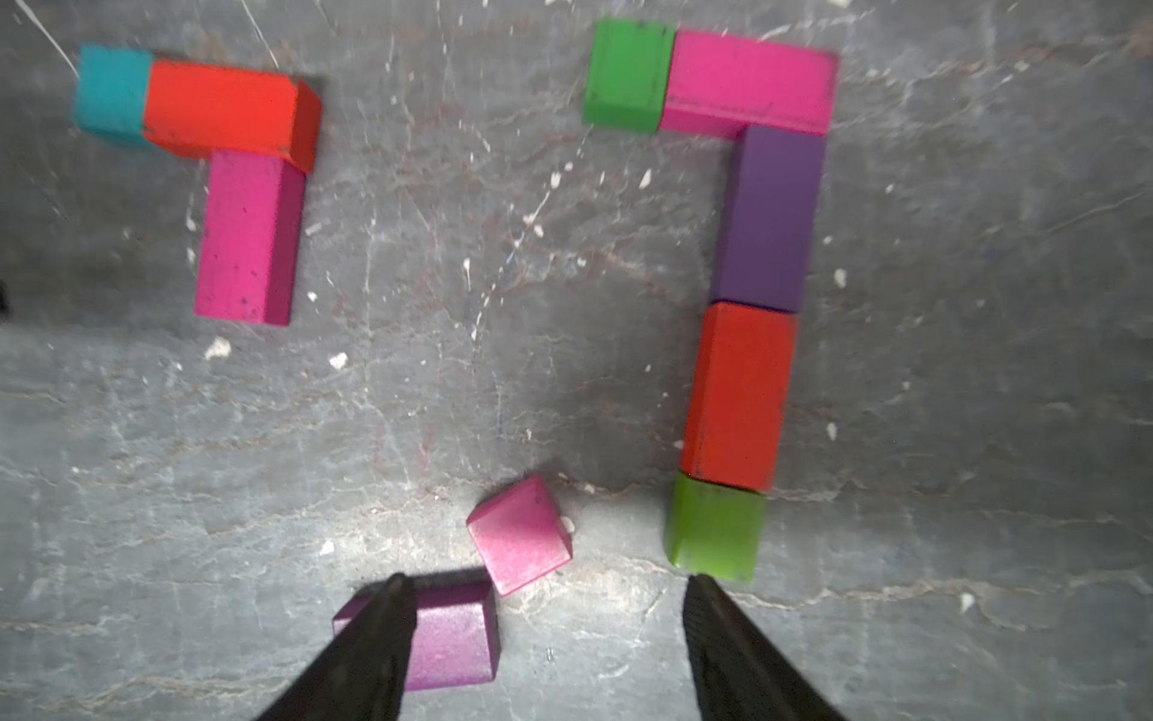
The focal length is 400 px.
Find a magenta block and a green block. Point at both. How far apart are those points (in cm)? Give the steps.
Magenta block: pixel (254, 184), depth ≈ 15.2 cm
Green block: pixel (630, 63), depth ≈ 14.5 cm
Offset across the image ≈ 14.6 cm
Depth offset = 15.2 − 14.5 = 0.7 cm
Straight-line distance = √(offset across the image² + depth offset²) = √(14.6² + 0.7²) = 14.6 cm
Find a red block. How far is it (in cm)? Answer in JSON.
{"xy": [750, 336], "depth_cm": 14.4}
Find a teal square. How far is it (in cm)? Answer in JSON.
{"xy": [114, 71], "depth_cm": 15.5}
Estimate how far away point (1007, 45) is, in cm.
15.3
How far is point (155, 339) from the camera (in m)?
0.169
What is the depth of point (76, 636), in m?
0.171
